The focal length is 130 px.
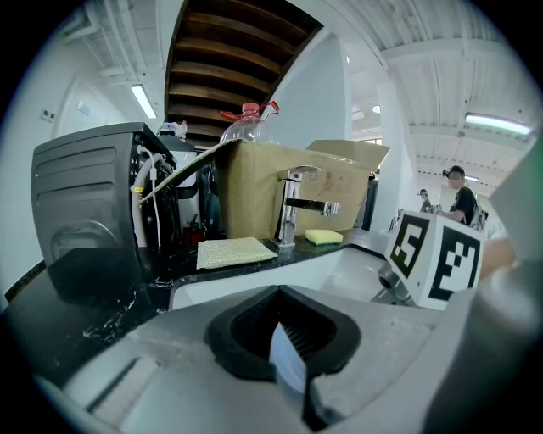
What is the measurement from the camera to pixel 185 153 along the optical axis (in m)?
0.85

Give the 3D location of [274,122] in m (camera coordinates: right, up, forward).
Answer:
(0.005, 1.257, 1.430)

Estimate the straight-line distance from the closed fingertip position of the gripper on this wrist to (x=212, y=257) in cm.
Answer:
12.4

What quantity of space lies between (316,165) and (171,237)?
2.316 ft

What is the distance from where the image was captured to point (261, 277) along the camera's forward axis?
0.707ft

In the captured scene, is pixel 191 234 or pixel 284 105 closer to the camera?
pixel 191 234

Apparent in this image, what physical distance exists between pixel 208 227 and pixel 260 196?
1.17 meters

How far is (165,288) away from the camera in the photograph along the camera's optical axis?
11.7cm

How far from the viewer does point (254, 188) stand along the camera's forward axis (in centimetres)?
28.1

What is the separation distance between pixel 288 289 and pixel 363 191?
0.56m

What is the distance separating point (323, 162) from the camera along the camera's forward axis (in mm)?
327

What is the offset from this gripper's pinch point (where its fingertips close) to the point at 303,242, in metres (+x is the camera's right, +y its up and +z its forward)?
(0.068, -0.009, 0.213)

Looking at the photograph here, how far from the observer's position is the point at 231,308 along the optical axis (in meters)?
0.07

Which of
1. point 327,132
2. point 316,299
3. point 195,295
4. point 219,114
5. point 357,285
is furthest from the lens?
point 219,114

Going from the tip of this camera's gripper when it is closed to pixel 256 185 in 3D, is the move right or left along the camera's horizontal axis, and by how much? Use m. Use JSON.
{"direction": "left", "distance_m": 0.047}

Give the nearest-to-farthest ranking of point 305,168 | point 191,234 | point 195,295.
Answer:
point 195,295
point 305,168
point 191,234

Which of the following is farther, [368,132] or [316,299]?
[368,132]

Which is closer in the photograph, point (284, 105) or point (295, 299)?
point (295, 299)

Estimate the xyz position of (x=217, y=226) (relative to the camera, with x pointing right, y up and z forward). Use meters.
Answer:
(-0.565, -0.079, 1.217)

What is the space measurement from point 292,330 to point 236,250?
15.6cm

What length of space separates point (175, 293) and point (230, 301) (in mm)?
118

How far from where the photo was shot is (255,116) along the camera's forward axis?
0.39 meters

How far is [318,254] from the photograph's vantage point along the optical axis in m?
0.28

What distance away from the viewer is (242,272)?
19.0cm

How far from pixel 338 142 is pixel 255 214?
31.14 inches

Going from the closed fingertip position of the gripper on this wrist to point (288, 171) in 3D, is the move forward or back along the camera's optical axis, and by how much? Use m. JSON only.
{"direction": "forward", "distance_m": 0.142}

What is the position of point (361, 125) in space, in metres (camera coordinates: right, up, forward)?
(3.084, 3.312, 3.363)
